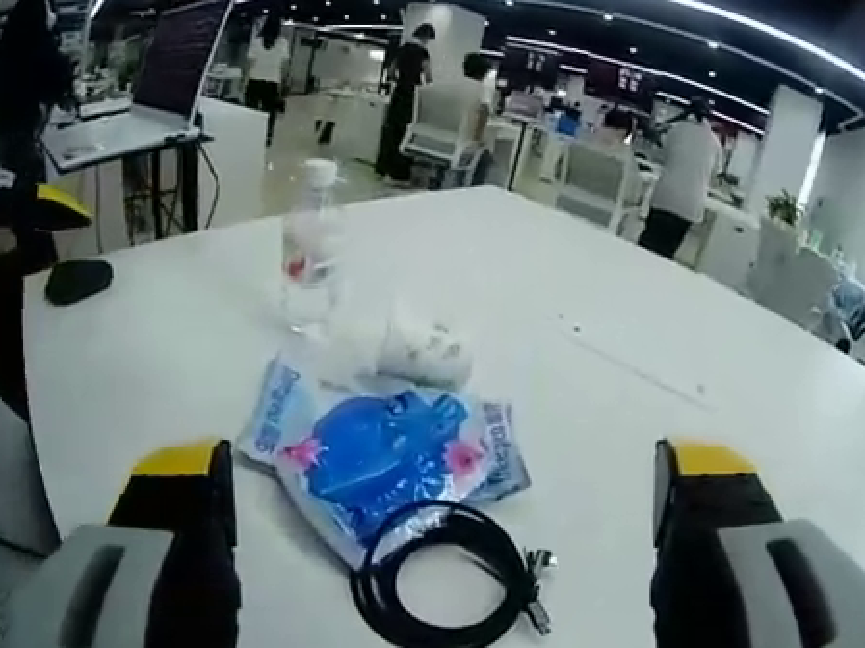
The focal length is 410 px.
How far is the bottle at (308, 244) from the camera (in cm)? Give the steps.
True span: about 5.5 cm
Edges: (284, 244), (340, 246)
Span in the image = sqrt((340 - 284)^2 + (246 - 244)^2) = 56 px
Depth = focal length * true span / span in the image = 410 * 5.5 / 56 = 40.3 cm
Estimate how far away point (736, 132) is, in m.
4.37
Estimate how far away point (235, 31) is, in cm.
493.4
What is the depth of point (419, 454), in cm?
25.6
